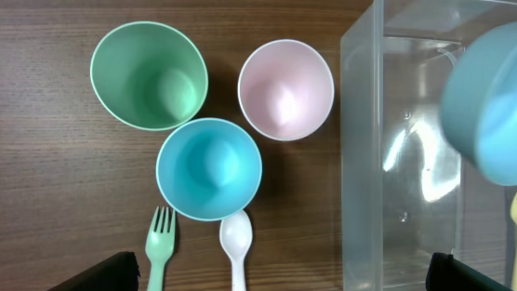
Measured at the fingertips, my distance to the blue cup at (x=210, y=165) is 219 mm.
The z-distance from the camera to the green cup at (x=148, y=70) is 271 mm.
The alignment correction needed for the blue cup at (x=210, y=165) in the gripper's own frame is 73 mm left and 65 mm down.
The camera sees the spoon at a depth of 307 mm.
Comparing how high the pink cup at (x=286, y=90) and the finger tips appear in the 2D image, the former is higher.
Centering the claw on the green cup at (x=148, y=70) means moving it 123 mm left and 26 mm up.
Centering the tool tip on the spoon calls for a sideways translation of 50 mm left.
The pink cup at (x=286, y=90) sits 311 mm from the camera.
